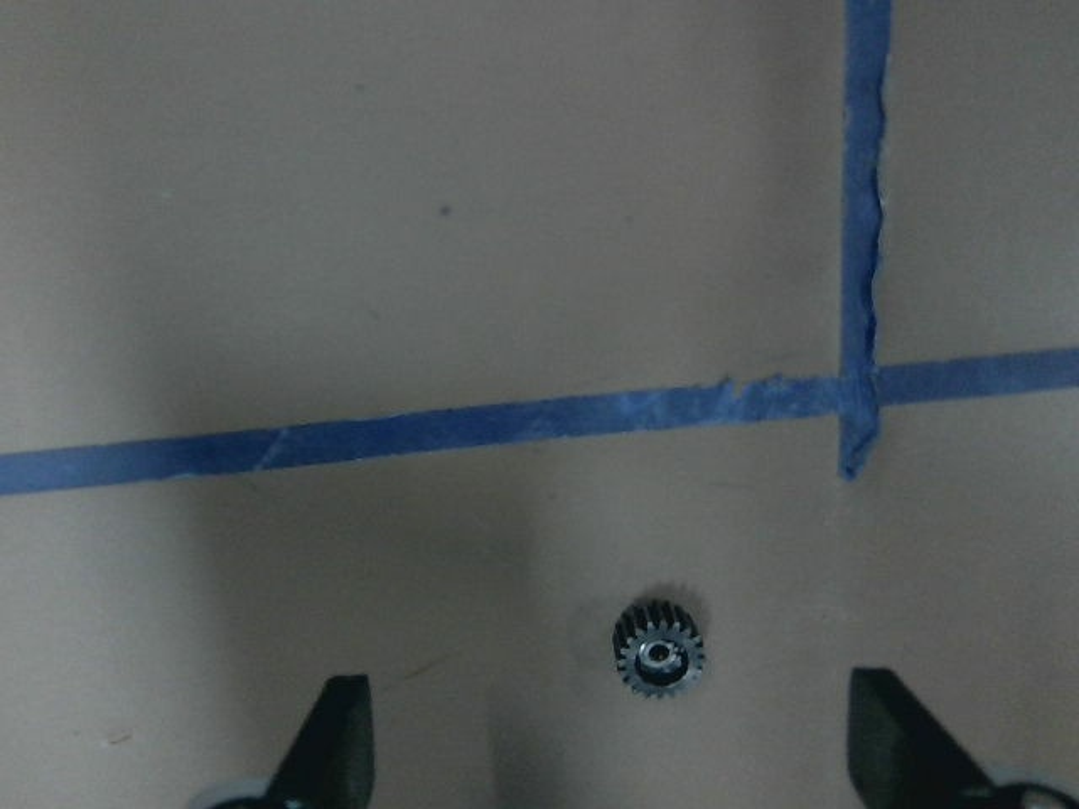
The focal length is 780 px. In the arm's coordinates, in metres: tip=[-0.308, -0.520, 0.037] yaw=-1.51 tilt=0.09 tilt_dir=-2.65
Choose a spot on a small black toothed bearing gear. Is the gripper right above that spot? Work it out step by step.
Small black toothed bearing gear: at (658, 639)
Spot straight below the gripper: (588, 606)
Offset right in the picture ≈ 0.018 m
Offset up in the picture ≈ -0.007 m
Picture right, in the arm's axes = (cos(yaw), sin(yaw)) = (cos(-1.51), sin(-1.51)) = (0.061, -0.998)
Picture up, in the arm's axes = (-sin(yaw), cos(yaw)) = (0.998, 0.061)
Move = offset right × picture right + offset up × picture up = 0.018 × (0.061, -0.998) + (-0.007) × (0.998, 0.061) = (-0.006, -0.018) m
Target = tip + move = (-0.308, -0.520) + (-0.006, -0.018) = (-0.314, -0.538) m
Length of the move = √((-0.006)² + (-0.018)²) = 0.019 m
Lined up (within 0.02 m)? 0.019 < 0.02, so yes
